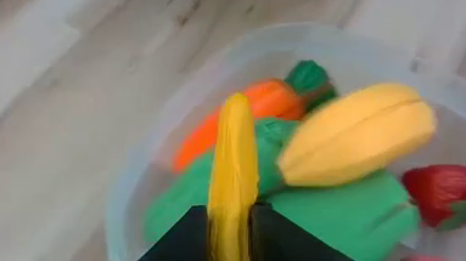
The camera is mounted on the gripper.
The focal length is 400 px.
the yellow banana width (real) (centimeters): 3.1
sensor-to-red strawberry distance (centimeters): 17.4
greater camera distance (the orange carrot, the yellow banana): orange carrot
